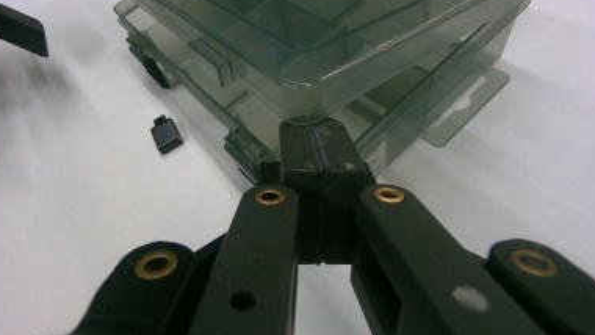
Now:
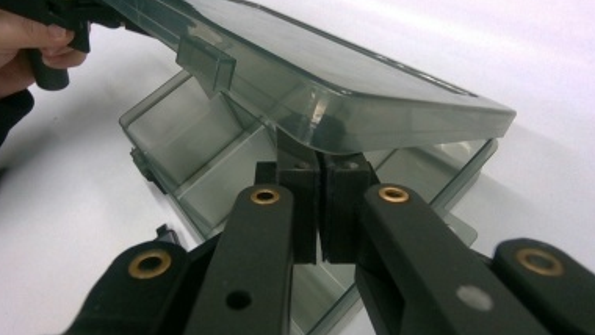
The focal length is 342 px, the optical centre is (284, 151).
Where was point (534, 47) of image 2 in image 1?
out of view
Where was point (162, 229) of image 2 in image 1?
[160, 119]
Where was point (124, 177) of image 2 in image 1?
[119, 79]
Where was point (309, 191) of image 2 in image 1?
on the gripper
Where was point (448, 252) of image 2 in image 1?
on the gripper
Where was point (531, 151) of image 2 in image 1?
[556, 32]
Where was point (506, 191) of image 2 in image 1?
[528, 69]
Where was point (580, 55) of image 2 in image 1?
out of view
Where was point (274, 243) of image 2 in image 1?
on the gripper
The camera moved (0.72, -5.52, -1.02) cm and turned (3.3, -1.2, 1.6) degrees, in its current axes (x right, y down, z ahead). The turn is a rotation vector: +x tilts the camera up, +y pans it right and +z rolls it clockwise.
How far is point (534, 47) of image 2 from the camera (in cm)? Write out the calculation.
Same point in image 1: out of view, so can't triangulate
Depth by eye ≈ 22.3 cm
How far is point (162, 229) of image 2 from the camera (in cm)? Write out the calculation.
Same point in image 1: (160, 119)
Lens distortion: small
Without the rotation = (160, 119) rotated by (-3.3, 1.2, -1.6) degrees = (168, 142)
Shift in y = 142 - 229 = -87 px
Pixels from centre = 142 - 151 = -9 px
Depth = (focal length · move down - pixels from centre · move ahead) / shift = (342 · (-5.52) - (-9) · (-1.02)) / (-87) = (-1887.84 - 9.18) / (-87) = -1897.02 / (-87) = 21.8 cm
